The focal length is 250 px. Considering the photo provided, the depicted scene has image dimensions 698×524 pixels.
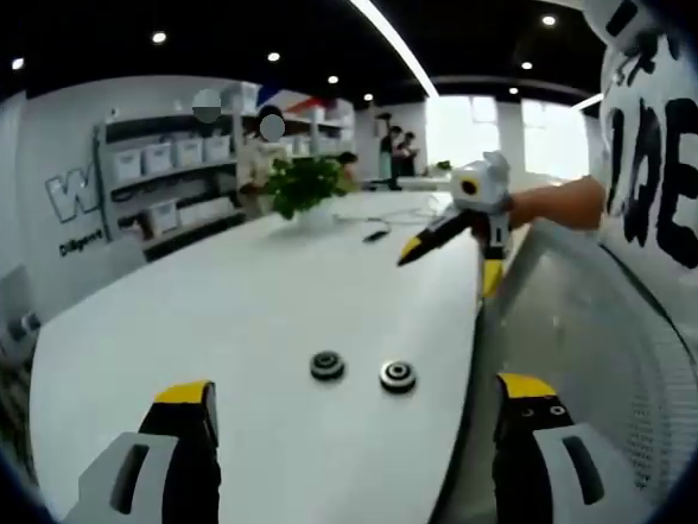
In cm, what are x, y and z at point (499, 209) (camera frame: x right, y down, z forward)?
(19.8, -7.0, 28.6)

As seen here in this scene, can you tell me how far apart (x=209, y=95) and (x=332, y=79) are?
2.599 meters

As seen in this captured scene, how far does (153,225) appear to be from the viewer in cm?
177.3

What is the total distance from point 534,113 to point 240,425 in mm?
5321

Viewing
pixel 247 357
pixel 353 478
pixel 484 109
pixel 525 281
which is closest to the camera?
pixel 353 478

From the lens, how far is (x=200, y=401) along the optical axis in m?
0.074

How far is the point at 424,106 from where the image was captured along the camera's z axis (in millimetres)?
4126

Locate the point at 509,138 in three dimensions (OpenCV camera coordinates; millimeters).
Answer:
(2915, -2261, 3500)

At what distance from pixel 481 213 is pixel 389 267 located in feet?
0.986

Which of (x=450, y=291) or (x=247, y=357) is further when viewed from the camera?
(x=450, y=291)

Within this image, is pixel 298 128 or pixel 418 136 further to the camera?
pixel 418 136

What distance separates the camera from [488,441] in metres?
0.177

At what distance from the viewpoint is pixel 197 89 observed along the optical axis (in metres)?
2.008

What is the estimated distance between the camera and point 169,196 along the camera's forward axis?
6.753 feet

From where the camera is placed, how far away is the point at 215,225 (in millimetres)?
2494

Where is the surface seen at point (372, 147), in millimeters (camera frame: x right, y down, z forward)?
(452, -2245, 4599)

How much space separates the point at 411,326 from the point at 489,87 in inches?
202.10

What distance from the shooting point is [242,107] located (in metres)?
2.215

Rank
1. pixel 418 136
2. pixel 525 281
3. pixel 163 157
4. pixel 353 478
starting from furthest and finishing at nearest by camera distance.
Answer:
pixel 418 136, pixel 163 157, pixel 525 281, pixel 353 478

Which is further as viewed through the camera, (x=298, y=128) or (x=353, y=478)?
(x=298, y=128)

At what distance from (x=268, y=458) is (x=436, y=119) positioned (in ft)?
17.113

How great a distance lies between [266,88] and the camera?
285.8 centimetres

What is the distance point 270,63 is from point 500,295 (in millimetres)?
4047
